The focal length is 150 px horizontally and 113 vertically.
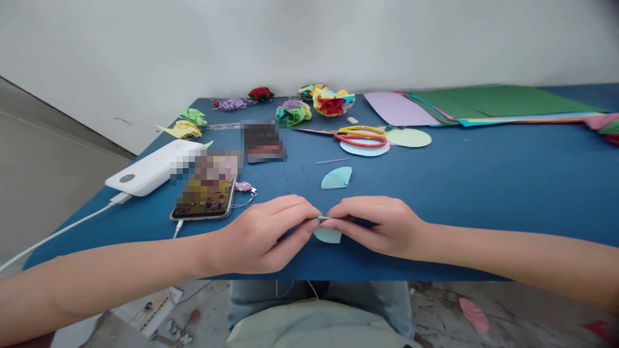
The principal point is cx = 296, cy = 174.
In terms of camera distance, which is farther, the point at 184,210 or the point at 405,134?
the point at 405,134

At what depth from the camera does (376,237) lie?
14.2cm

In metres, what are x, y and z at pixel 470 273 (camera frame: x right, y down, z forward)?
(0.167, 0.127, 0.147)

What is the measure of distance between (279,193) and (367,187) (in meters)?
0.14

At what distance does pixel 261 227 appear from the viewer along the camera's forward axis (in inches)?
4.88

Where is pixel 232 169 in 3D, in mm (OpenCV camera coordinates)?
(-113, -10, 269)

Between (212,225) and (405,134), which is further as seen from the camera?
(405,134)

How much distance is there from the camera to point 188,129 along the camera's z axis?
1.073 feet

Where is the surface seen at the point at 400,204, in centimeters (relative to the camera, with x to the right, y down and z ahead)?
(9.4, 3.8, 14.0)

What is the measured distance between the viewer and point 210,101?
504 millimetres

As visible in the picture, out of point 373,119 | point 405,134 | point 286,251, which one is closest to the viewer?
point 286,251

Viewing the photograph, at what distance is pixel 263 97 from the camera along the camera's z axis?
1.507 ft

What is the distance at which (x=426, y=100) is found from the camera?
421 mm

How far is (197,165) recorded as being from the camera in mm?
280

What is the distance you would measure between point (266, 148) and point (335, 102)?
207 millimetres

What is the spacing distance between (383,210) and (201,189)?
0.796 feet

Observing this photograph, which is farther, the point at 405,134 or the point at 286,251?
the point at 405,134

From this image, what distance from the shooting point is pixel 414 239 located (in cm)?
13.4

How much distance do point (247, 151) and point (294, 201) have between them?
0.21 metres

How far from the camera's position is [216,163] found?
28.3 cm

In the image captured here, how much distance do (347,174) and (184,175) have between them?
276mm

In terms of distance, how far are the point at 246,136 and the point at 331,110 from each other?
0.21 meters

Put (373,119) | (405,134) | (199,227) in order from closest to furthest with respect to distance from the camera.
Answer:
1. (199,227)
2. (405,134)
3. (373,119)
